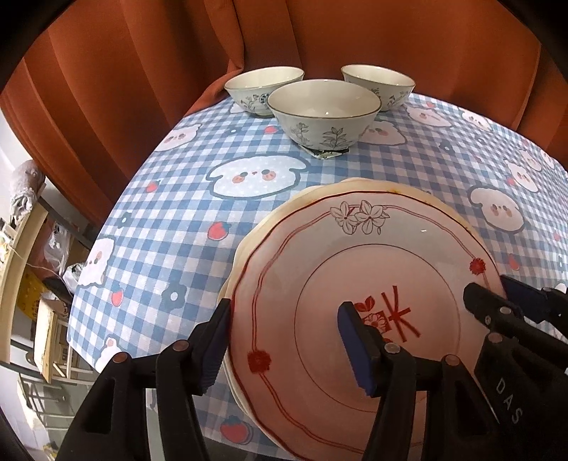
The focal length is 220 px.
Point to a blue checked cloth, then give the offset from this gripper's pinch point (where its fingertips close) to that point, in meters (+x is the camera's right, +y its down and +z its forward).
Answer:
(185, 199), offset (-0.122, -0.094, 0.109)

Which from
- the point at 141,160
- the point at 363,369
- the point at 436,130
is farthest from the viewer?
the point at 141,160

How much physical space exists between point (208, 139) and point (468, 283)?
377 mm

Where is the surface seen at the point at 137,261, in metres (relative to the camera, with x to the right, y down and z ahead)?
(-0.167, 0.015, 0.205)

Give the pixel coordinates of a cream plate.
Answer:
(362, 186)

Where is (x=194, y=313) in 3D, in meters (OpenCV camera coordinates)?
(-0.078, 0.056, 0.171)

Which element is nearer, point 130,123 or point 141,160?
point 130,123

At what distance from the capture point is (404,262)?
0.139 meters

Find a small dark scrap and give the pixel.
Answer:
(327, 153)

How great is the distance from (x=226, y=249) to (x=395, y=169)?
21.0 cm

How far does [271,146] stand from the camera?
0.268 meters

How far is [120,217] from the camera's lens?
0.247 m

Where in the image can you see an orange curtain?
(142,71)

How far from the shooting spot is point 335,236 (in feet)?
0.471

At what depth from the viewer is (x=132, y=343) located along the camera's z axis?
6.31 inches

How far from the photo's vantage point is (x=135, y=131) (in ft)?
1.456

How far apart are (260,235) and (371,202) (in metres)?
0.082

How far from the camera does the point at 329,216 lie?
0.143 meters

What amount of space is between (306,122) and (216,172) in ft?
0.440

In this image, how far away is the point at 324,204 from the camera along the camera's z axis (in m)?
0.144

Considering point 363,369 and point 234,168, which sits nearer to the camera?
point 363,369
